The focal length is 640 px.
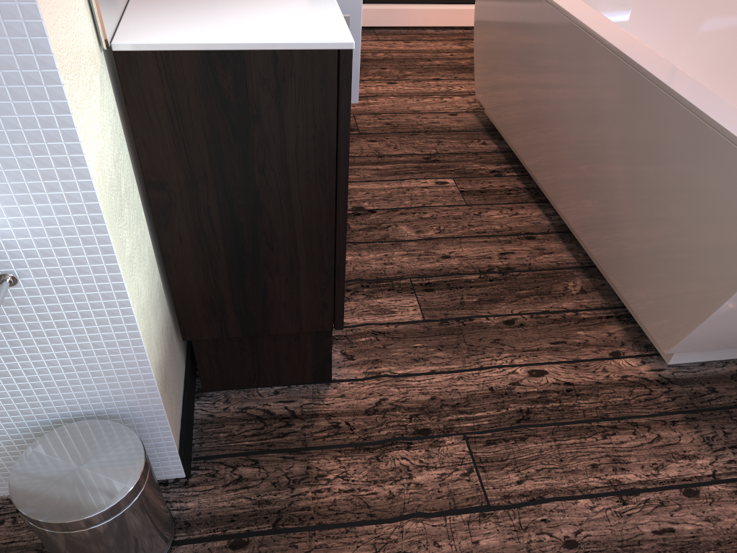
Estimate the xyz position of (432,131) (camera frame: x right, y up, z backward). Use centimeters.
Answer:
(28, 76, -283)

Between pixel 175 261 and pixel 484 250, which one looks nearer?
pixel 175 261

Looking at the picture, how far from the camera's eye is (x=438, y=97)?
10.3 feet

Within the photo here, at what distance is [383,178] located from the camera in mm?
2468

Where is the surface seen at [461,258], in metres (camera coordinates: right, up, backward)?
(0.30, 0.14, -2.08)

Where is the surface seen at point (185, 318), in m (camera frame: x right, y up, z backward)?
(-0.40, -0.04, -1.38)

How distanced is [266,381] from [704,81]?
196cm

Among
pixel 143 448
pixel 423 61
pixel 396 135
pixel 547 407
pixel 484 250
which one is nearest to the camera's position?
pixel 143 448

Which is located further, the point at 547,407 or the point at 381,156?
the point at 381,156

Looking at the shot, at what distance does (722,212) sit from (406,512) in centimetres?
92

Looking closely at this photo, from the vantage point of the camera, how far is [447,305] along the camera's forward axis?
1890mm

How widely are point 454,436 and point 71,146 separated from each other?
3.48 feet

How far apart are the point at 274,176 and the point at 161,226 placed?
0.24m

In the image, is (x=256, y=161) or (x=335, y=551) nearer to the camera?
(x=256, y=161)

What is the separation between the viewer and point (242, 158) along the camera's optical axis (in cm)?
112

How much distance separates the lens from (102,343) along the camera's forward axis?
3.47 feet

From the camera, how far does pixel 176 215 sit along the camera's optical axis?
1183 mm

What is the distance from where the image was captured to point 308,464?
4.76 ft

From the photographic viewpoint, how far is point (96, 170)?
863 mm

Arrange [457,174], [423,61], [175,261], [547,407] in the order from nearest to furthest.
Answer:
[175,261] < [547,407] < [457,174] < [423,61]

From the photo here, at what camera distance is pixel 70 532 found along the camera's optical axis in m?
1.03

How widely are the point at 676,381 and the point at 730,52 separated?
4.27 ft

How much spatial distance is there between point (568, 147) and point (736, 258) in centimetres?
82
